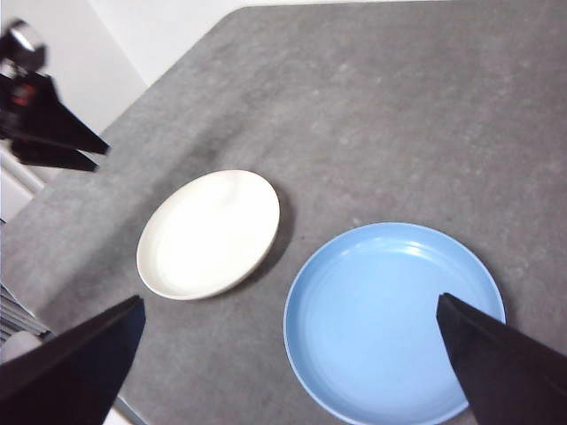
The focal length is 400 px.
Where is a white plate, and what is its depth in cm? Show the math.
Location: (209, 235)
Edge pixels: (153, 291), (264, 179)
Span in the image = sqrt((264 - 153)**2 + (291 - 179)**2) = 158 px
True span ~ 19.8 cm
Depth = focal length * true span / span in the image = 400 * 19.8 / 158 = 50.1 cm
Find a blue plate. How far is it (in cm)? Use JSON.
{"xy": [365, 347], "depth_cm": 37.6}
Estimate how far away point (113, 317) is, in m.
0.106
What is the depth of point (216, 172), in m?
0.581
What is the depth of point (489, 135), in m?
0.487
